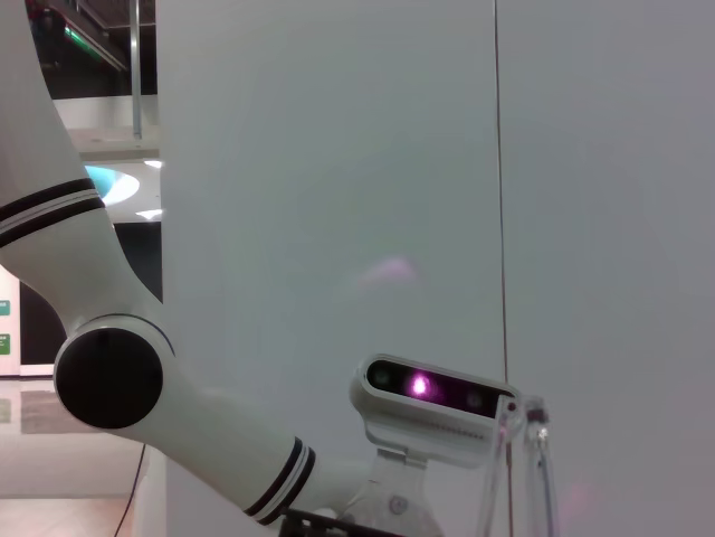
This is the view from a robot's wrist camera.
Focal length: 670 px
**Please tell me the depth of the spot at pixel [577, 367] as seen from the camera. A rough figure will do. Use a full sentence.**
The spot at pixel [577, 367] has a depth from the camera of 807 millimeters.

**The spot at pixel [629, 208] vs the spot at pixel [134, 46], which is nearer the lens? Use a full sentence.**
Between the spot at pixel [629, 208] and the spot at pixel [134, 46], the one closer to the camera is the spot at pixel [629, 208].

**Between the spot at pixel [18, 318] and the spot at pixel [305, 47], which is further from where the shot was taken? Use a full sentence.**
Of the two, the spot at pixel [305, 47] and the spot at pixel [18, 318], the farther is the spot at pixel [18, 318].

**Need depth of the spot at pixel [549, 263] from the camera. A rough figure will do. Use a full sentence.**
In this image, the depth of the spot at pixel [549, 263] is roughly 811 millimeters.

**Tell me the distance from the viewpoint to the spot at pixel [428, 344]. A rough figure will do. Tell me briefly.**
The depth of the spot at pixel [428, 344] is 819 millimeters.

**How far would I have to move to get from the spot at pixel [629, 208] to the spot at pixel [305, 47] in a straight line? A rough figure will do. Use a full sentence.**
The 3D distance between the spot at pixel [629, 208] and the spot at pixel [305, 47] comes to 435 millimeters.

